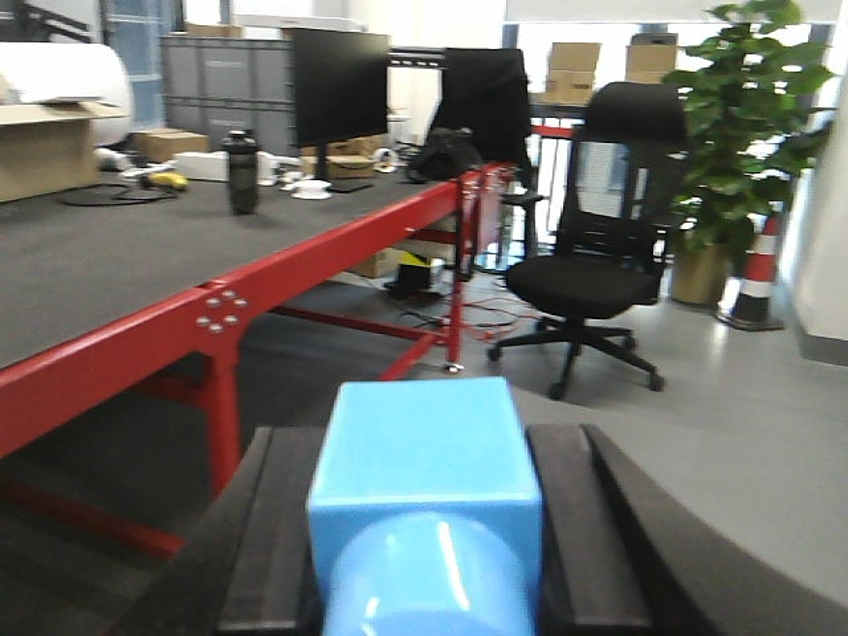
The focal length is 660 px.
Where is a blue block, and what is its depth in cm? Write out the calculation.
Location: (425, 504)
Endpoints: (308, 506), (541, 506)
Apparent size = 541 − 308 = 233 px
Real size ≈ 3.0 cm
Depth = focal length × real size / apparent size = 660 × 3.0 / 233 = 8.5 cm
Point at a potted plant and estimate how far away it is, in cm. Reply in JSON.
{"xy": [749, 111], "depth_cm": 271.8}
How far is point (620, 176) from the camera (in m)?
2.456
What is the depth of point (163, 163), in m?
2.204
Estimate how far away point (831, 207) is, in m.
2.510
